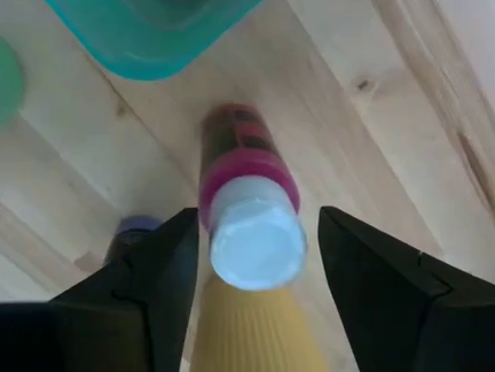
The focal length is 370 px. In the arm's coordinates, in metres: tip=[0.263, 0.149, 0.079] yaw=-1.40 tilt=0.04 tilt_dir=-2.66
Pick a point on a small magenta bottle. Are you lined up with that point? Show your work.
Small magenta bottle: at (250, 198)
Where the gripper would land: (268, 225)
Error right in the image ≈ -0.005 m
Error up in the image ≈ 0.011 m
Image right, in the arm's axes = (cos(yaw), sin(yaw)) = (cos(-1.40), sin(-1.40)) = (0.170, -0.985)
Image up, in the arm's axes = (-sin(yaw), cos(yaw)) = (0.985, 0.170)
Move = error right × image right + error up × image up = -0.005 × (0.170, -0.985) + 0.011 × (0.985, 0.170) = (0.010, 0.007) m
New position = tip + move = (0.263, 0.149) + (0.010, 0.007) = (0.273, 0.156) m
Length of the move = √(0.010² + 0.007²) = 0.012 m
Lined up (within 0.02 m)? 0.012 < 0.02, so yes
